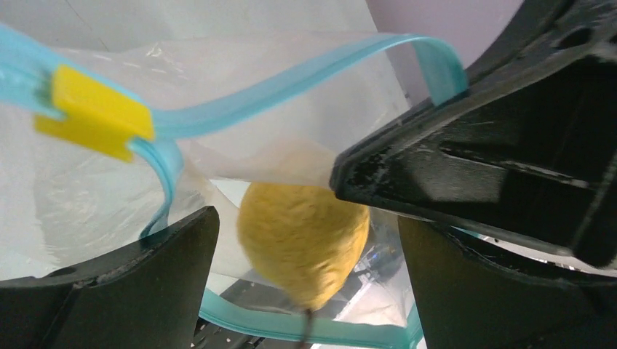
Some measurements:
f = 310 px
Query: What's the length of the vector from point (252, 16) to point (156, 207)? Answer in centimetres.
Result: 26.9 cm.
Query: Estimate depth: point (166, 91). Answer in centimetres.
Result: 32.8 cm.
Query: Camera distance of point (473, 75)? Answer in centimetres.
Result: 10.9 cm.
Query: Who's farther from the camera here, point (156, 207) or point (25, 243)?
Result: Point (156, 207).
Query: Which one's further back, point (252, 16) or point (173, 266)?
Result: Point (252, 16).
